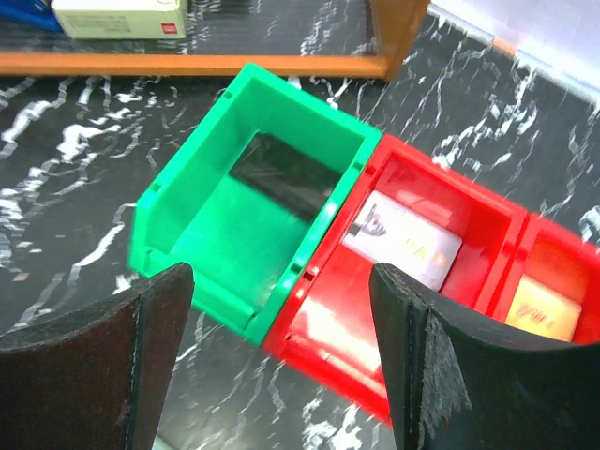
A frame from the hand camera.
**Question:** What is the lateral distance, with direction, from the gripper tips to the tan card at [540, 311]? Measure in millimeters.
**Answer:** right: 220

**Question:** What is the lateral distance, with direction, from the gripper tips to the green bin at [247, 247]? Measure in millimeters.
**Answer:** left: 37

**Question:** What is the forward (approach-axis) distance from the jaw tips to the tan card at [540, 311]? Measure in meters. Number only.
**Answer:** 0.062

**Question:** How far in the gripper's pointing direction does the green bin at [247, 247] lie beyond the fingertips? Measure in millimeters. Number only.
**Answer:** 111

